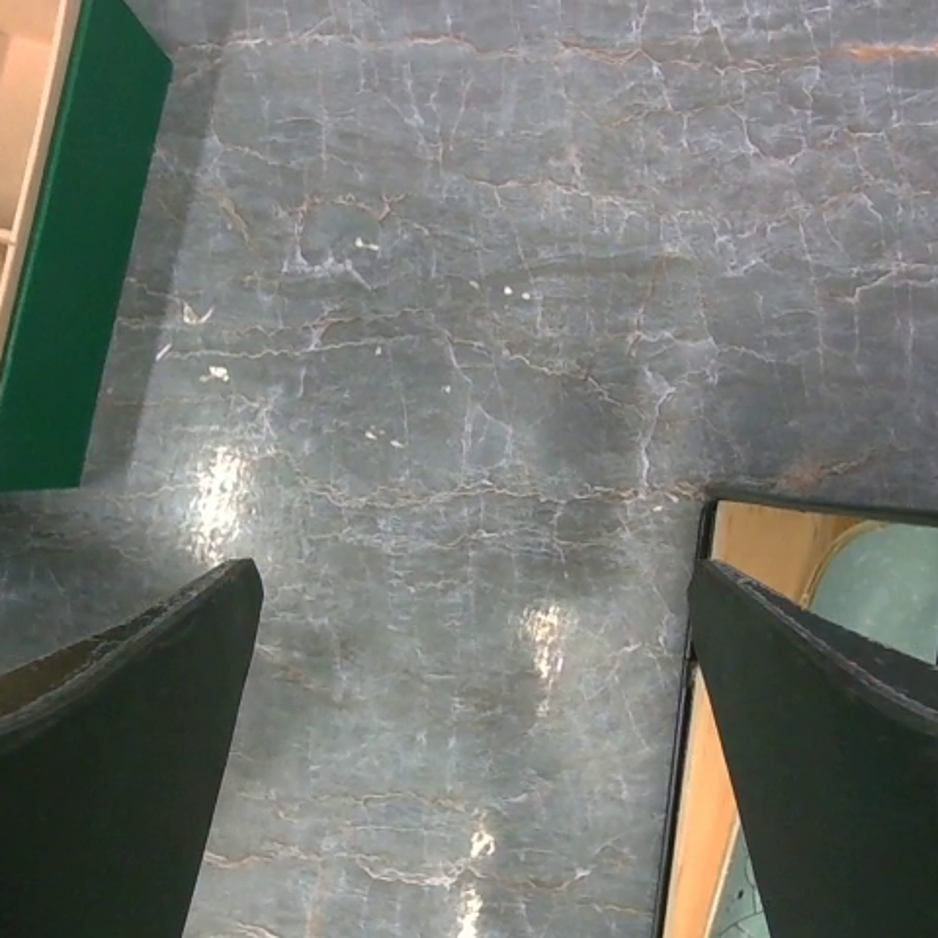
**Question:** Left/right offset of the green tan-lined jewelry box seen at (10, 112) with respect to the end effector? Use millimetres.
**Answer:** left by 179

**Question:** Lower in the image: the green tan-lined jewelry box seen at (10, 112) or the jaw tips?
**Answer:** The jaw tips.

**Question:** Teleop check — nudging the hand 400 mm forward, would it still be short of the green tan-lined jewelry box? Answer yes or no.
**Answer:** No.

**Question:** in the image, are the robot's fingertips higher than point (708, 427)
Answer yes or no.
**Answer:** No.

